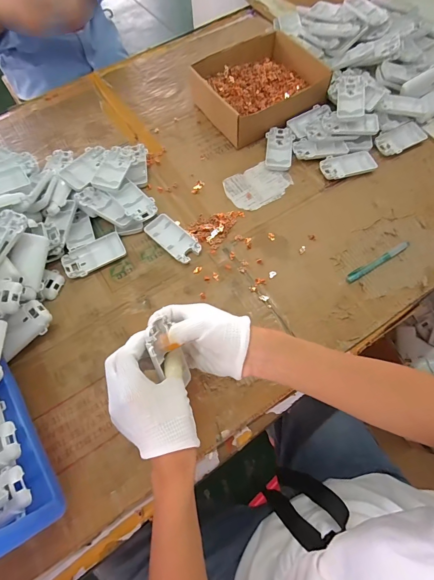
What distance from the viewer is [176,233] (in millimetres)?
522

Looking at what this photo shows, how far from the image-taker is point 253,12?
78.0 centimetres

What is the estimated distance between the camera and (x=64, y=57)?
0.818m

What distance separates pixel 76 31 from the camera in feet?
2.608

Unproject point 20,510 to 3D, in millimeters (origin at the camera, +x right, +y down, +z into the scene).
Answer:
(-195, 218, 322)

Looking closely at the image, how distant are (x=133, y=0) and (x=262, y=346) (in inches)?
94.13

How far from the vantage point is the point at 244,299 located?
1.592ft

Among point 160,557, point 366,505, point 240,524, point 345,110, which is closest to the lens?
point 160,557

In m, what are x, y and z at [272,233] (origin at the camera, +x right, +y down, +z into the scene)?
(0.090, -0.091, 0.524)

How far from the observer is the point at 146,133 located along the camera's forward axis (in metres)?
0.615

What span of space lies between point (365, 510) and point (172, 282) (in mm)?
394

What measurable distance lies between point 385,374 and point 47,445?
42.0 centimetres

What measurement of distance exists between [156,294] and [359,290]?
307 mm

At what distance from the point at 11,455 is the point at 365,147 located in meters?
0.683

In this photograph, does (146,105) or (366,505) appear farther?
(146,105)

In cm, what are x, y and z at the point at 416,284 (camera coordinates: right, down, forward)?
(30.0, -0.9, 48.9)

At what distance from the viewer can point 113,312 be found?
1.576 feet

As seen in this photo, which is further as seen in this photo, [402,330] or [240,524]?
[402,330]

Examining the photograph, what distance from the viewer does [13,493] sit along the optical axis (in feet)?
1.052

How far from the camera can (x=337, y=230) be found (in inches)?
20.90

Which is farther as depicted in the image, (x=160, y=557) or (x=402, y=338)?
(x=402, y=338)

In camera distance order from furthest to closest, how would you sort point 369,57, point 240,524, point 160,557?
point 369,57 > point 240,524 > point 160,557

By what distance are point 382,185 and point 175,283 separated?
39.6cm
